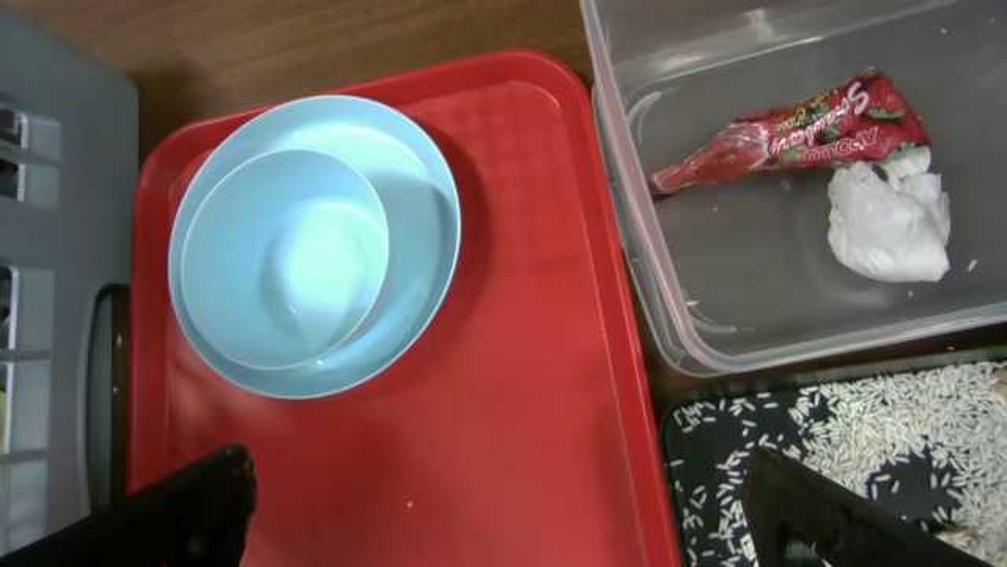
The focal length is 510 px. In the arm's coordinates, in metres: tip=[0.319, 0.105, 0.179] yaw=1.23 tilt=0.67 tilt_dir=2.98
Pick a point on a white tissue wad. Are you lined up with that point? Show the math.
White tissue wad: at (889, 218)
Where the gripper would land if lowered vertically: (547, 425)
Offset right in the picture ~ 0.160 m
Offset up in the picture ~ 0.095 m
Picture right, in the arm's axes = (cos(yaw), sin(yaw)) = (cos(1.23), sin(1.23)) = (0.334, 0.942)
Picture up, in the arm's axes = (-sin(yaw), cos(yaw)) = (-0.942, 0.334)
Move = offset right * picture right + offset up * picture up = 0.160 * (0.334, 0.942) + 0.095 * (-0.942, 0.334) = (-0.036, 0.182) m
Target = tip + move = (0.319, 0.105) + (-0.036, 0.182) = (0.283, 0.287) m
Length of the move = sqrt((-0.036)**2 + 0.182**2) = 0.186 m
Lined up (within 0.02 m)? 0.186 >= 0.02, so no
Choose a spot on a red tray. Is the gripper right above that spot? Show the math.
Red tray: at (477, 462)
Where the gripper would land if lowered vertically: (547, 425)
Offset right in the picture ~ -0.038 m
Offset up in the picture ~ -0.019 m
Picture right, in the arm's axes = (cos(yaw), sin(yaw)) = (cos(1.23), sin(1.23)) = (0.334, 0.942)
Picture up, in the arm's axes = (-sin(yaw), cos(yaw)) = (-0.942, 0.334)
Move = offset right * picture right + offset up * picture up = -0.038 * (0.334, 0.942) + (-0.019) * (-0.942, 0.334) = (0.005, -0.042) m
Target = tip + move = (0.319, 0.105) + (0.005, -0.042) = (0.324, 0.063) m
Length of the move = sqrt(0.005**2 + (-0.042)**2) = 0.042 m
Lined up (within 0.02 m)? 0.042 >= 0.02, so no
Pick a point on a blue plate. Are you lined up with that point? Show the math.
Blue plate: at (343, 126)
Where the gripper would land if lowered vertically: (547, 425)
Offset right in the picture ~ -0.124 m
Offset up in the picture ~ 0.180 m
Picture right, in the arm's axes = (cos(yaw), sin(yaw)) = (cos(1.23), sin(1.23)) = (0.334, 0.942)
Picture up, in the arm's axes = (-sin(yaw), cos(yaw)) = (-0.942, 0.334)
Move = offset right * picture right + offset up * picture up = -0.124 * (0.334, 0.942) + 0.180 * (-0.942, 0.334) = (-0.211, -0.057) m
Target = tip + move = (0.319, 0.105) + (-0.211, -0.057) = (0.108, 0.048) m
Length of the move = sqrt((-0.211)**2 + (-0.057)**2) = 0.219 m
Lined up (within 0.02 m)? 0.219 >= 0.02, so no
